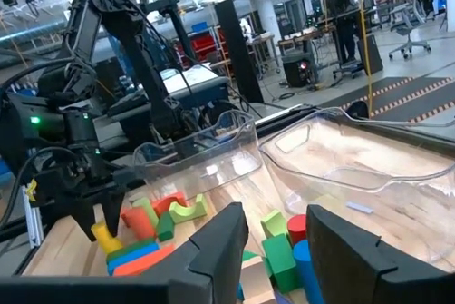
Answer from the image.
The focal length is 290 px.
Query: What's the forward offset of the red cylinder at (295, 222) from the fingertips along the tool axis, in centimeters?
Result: 17.9 cm.
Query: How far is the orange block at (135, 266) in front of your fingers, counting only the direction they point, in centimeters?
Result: It's 24.1 cm.
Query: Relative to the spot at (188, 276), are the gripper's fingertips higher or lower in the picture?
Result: The gripper's fingertips are higher in the picture.
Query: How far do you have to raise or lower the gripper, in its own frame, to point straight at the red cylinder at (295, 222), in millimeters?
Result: Go 114 mm down.
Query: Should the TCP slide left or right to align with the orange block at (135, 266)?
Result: The orange block at (135, 266)? left.
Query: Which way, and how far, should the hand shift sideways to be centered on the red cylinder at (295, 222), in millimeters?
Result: From here, 40 mm right.
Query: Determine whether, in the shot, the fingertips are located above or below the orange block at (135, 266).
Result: The fingertips appear above the orange block at (135, 266) in the shot.
